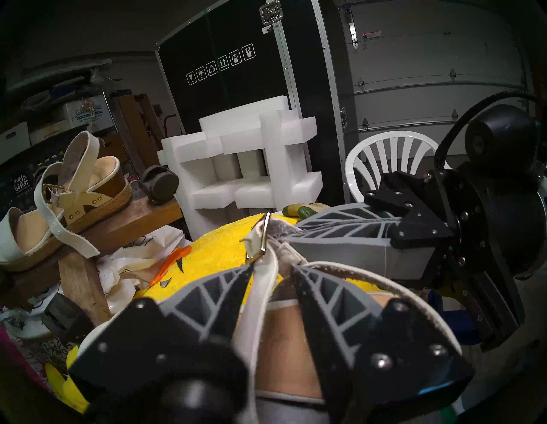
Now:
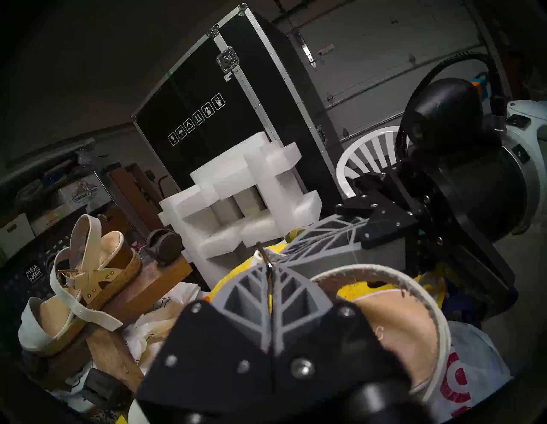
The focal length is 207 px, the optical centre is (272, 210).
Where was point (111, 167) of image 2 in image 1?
[121, 93]
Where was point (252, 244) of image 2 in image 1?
[243, 206]
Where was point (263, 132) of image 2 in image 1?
[286, 97]
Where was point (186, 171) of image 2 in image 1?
[196, 116]
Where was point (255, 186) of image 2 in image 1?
[261, 150]
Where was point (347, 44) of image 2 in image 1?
[395, 37]
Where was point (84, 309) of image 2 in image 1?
[63, 229]
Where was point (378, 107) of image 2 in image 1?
[406, 109]
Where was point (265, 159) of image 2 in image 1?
[280, 125]
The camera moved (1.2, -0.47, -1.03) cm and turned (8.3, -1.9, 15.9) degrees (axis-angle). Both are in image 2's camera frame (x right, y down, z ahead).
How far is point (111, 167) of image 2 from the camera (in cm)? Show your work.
Match in image 1: (121, 93)
Lens distortion: too large to triangulate
Depth ≈ 234.3 cm
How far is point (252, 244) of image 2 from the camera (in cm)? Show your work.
Match in image 1: (243, 206)
Lens distortion: small
Without the rotation = (243, 206) rotated by (-8.3, 1.9, -15.9) degrees = (254, 243)
Parallax in x = 254 - 252 = 2 px, too small to triangulate
Depth ≈ 101.7 cm
